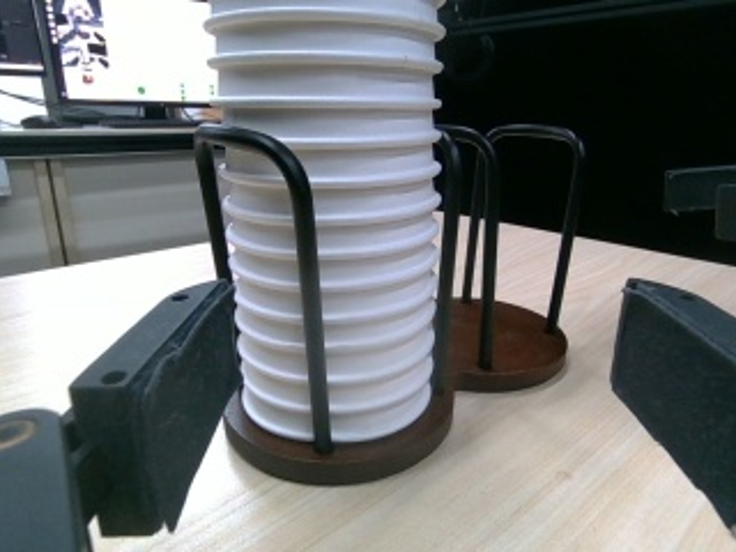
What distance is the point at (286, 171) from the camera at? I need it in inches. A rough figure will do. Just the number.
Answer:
6
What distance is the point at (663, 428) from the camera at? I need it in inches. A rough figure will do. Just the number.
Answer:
3
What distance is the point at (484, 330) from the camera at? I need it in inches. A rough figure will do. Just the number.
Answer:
10
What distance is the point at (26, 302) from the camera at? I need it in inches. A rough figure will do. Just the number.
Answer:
15
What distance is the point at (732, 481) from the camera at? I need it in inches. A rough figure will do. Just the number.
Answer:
3
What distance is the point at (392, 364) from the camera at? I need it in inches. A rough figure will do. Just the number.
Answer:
8
